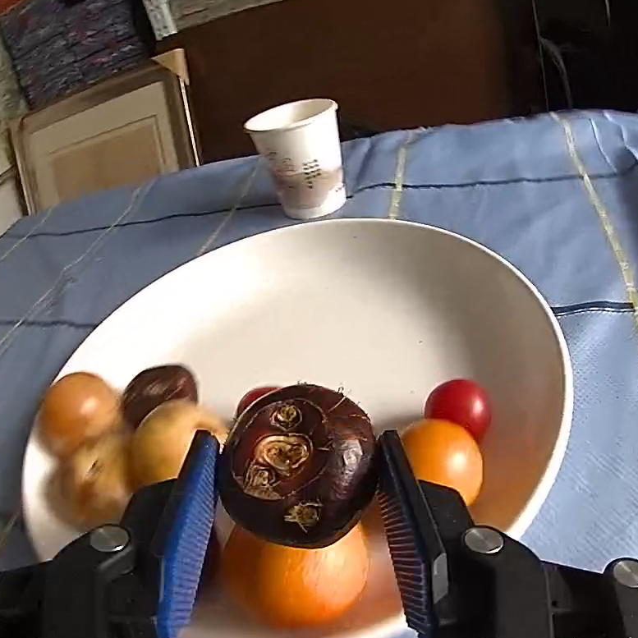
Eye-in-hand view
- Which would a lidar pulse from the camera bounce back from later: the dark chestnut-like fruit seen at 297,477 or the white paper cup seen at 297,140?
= the white paper cup
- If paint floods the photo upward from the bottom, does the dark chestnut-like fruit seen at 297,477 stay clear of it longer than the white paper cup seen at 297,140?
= no
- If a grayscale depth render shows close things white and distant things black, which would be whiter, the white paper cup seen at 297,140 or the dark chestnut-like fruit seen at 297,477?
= the dark chestnut-like fruit
